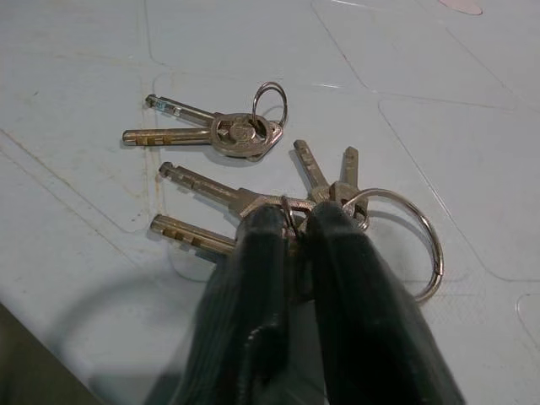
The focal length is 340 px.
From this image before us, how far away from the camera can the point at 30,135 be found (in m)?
0.116

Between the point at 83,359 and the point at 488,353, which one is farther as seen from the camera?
the point at 488,353

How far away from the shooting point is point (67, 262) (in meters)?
0.093

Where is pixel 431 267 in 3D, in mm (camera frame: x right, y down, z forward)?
(55, 24, 116)

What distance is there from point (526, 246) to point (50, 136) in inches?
7.09

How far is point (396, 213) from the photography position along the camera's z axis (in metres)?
0.127

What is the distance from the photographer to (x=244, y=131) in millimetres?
133

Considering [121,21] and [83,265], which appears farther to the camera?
[121,21]

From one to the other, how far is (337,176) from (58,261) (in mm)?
96

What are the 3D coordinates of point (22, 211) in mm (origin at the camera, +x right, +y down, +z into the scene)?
(-71, 4, 99)

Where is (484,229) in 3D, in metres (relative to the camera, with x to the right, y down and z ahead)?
(0.084, 0.013, 0.133)

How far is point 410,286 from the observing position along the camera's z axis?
0.110 metres

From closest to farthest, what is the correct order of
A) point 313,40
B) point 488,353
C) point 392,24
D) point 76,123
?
point 488,353 → point 76,123 → point 313,40 → point 392,24

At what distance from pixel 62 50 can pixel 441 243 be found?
0.564ft

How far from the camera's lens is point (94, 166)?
11.4 centimetres

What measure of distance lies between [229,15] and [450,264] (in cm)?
17.2

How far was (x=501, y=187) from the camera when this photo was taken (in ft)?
0.502

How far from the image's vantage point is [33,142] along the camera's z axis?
0.377ft

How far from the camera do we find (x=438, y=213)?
0.133m

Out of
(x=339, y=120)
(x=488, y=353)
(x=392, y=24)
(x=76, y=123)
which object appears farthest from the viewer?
(x=392, y=24)

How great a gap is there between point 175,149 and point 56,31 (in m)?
0.087

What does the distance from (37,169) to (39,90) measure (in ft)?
0.131

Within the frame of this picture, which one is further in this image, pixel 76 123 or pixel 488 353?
pixel 76 123
